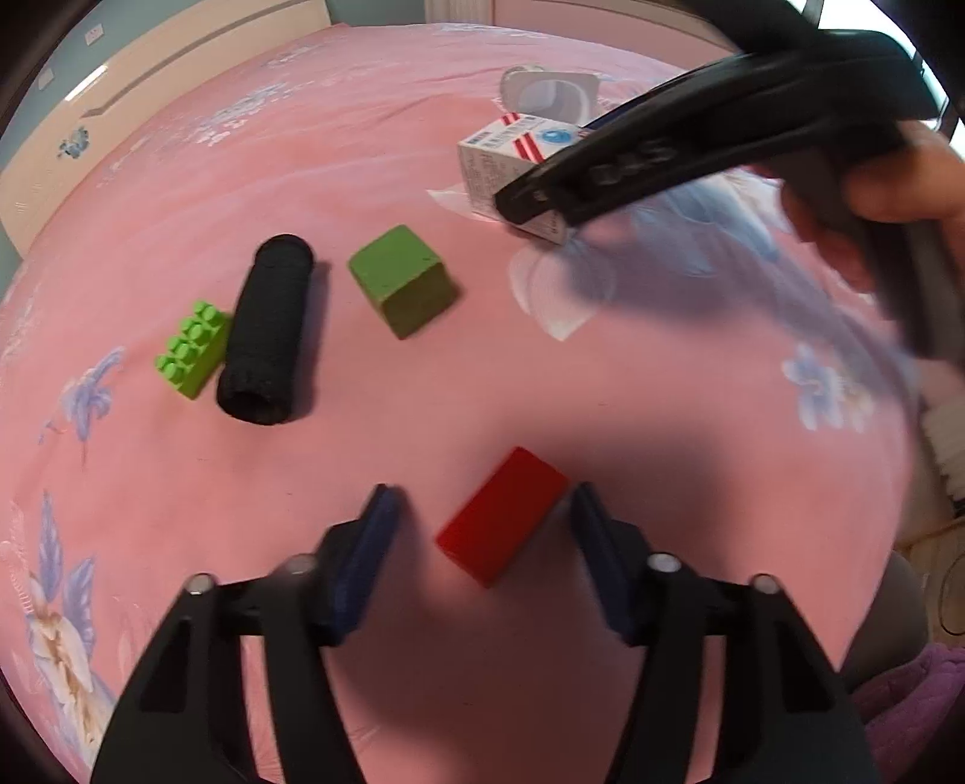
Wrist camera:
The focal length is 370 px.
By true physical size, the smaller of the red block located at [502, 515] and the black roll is the red block.
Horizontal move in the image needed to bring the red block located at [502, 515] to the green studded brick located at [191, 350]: left.
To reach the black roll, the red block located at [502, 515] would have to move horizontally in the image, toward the left.
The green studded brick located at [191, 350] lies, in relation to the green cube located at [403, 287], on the left side of it in the image.
